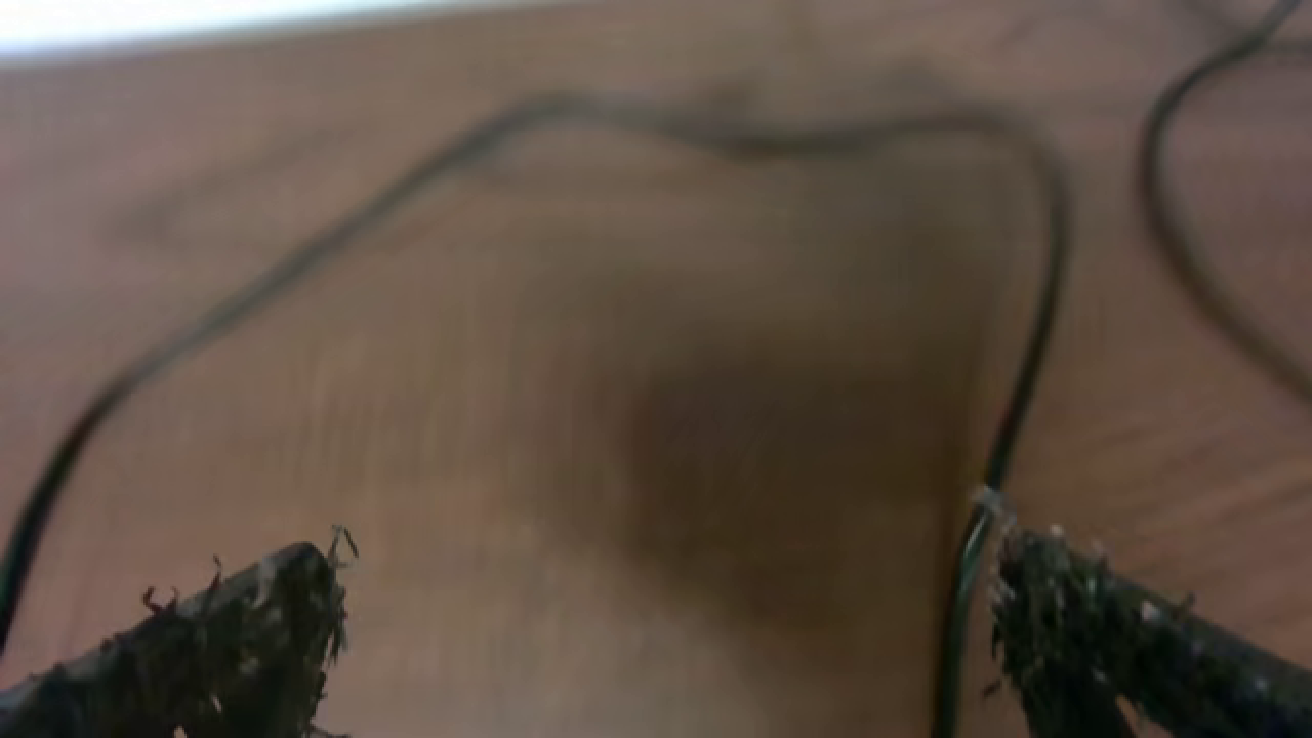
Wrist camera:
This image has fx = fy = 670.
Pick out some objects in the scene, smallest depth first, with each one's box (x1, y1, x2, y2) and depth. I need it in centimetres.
black cable: [1138, 0, 1312, 404], 22.8 cm
black cable: [0, 94, 1070, 736], 26.1 cm

